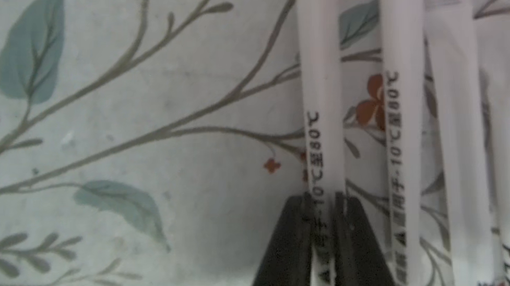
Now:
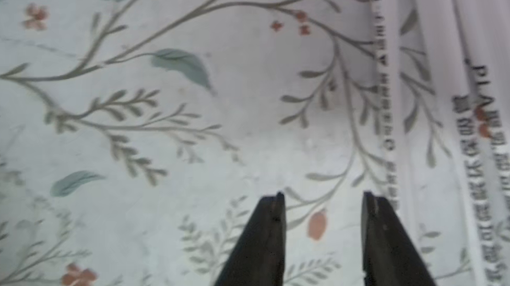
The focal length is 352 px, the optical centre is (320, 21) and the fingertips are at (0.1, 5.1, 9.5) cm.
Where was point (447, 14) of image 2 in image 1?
[479, 182]
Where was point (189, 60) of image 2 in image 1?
[137, 199]
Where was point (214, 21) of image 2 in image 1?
[183, 150]
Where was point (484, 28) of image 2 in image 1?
out of view
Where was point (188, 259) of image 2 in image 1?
out of view
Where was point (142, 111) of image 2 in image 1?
[50, 266]
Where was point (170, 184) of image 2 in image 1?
out of view
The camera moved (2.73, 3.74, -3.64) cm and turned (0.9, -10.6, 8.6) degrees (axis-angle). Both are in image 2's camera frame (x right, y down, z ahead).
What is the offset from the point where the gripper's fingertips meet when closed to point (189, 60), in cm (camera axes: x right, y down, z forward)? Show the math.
Same point in image 1: (137, 199)
Lens distortion: small
Without the rotation = (137, 199) rotated by (-0.9, 10.6, -8.6) degrees = (238, 213)
Shift in y = 213 − 60 = 153 px
Pixels from centre = 213 − 21 = 192 px
Depth = (focal length × move down − pixels from centre × move ahead) ÷ shift = (352 × 3.74 − 192 × (-3.64)) ÷ 153 = (1316.48 − (-698.88)) ÷ 153 = 2015.36 ÷ 153 = 13.2 cm
Right of the camera = (x − centre x) × depth ÷ focal length = (189 − 320) × 13.2 ÷ 352 = -4.9 cm
Down from the camera = (y − centre y) × depth ÷ focal length = (60 − 21) × 13.2 ÷ 352 = 1.5 cm
Offset = (right, down, depth) − fingertips = (-4.9, 1.5, 13.2) − (0.1, 5.1, 9.5) = (-5.0, -3.6, 3.7) cm
Between the fingers? no
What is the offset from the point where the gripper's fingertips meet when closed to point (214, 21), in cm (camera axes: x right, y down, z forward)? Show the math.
Same point in image 1: (183, 150)
Lens distortion: small
Without the rotation = (183, 150) rotated by (-0.9, 10.6, -8.6) degrees = (273, 164)
Shift in y = 164 − 21 = 143 px
Pixels from centre = 164 − 21 = 143 px
Depth = (focal length × move down − pixels from centre × move ahead) ÷ shift = (352 × 3.74 − 143 × (-3.64)) ÷ 143 = (1316.48 − (-520.52)) ÷ 143 = 1837 ÷ 143 = 12.8 cm
Right of the camera = (x − centre x) × depth ÷ focal length = (214 − 320) × 12.8 ÷ 352 = -3.9 cm
Down from the camera = (y − centre y) × depth ÷ focal length = (21 − 21) × 12.8 ÷ 352 = 0.0 cm
Offset = (right, down, depth) − fingertips = (-3.9, 0.0, 12.8) − (0.1, 5.1, 9.5) = (-4.0, -5.1, 3.3) cm
Between the fingers? no
